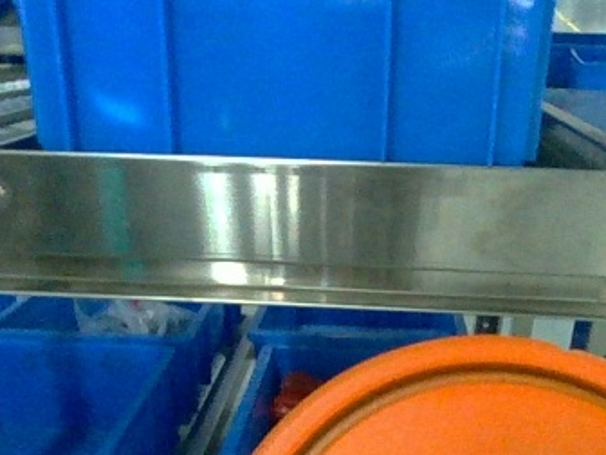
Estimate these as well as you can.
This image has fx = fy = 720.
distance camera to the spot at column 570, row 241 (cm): 46
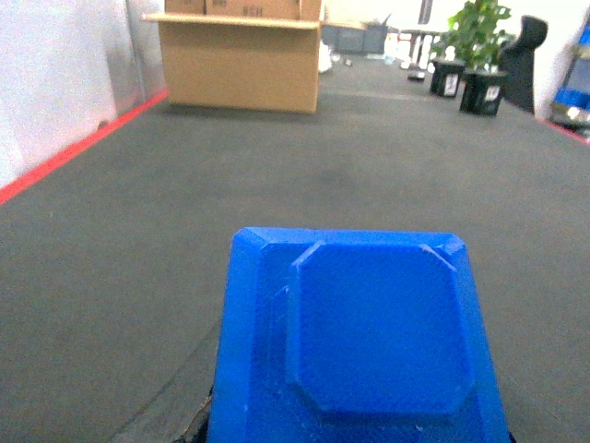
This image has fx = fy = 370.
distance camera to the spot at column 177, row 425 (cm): 6
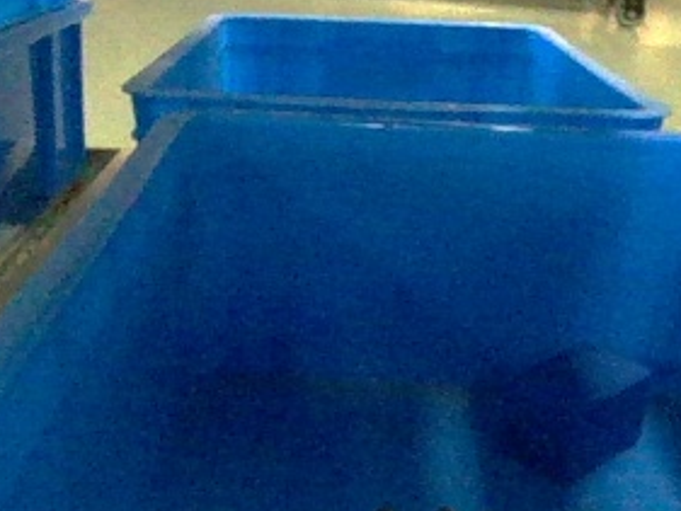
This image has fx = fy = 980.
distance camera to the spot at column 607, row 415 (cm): 50
